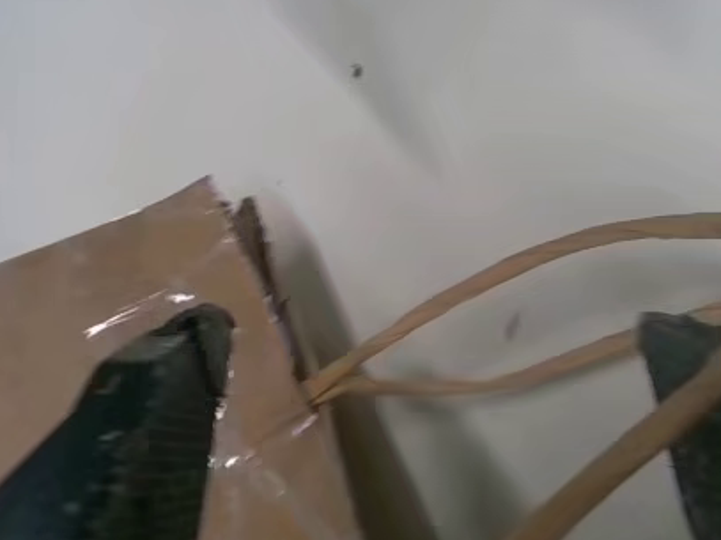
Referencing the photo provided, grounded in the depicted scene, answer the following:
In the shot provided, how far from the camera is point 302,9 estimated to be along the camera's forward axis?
0.23m

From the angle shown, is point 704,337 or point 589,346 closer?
point 704,337

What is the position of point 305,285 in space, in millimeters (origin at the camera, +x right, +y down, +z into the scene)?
(-16, 5, 203)

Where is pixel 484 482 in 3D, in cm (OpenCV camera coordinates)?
(2.5, 4.4, 14.3)

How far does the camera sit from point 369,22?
0.21m

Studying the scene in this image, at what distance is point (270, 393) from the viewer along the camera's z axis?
0.14 metres

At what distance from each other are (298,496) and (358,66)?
0.13 meters

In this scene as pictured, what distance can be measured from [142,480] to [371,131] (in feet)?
0.47

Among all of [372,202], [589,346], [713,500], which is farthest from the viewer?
[372,202]

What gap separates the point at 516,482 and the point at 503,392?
1.8 cm

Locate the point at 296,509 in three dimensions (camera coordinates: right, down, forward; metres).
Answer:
(-0.012, 0.044, 0.128)

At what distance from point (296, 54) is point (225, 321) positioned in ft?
0.47

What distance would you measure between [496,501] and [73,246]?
104 millimetres

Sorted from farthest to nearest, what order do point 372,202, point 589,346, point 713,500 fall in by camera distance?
1. point 372,202
2. point 589,346
3. point 713,500

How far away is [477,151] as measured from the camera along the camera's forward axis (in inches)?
6.60

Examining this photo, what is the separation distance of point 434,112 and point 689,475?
119 millimetres

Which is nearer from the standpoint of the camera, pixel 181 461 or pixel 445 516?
pixel 181 461

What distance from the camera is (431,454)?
0.503 feet

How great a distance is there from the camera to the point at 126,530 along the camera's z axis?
0.07 meters

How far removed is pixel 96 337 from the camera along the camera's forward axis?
6.03 inches

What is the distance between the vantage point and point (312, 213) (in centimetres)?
20.8

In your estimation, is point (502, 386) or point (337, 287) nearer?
point (502, 386)

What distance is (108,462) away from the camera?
66mm
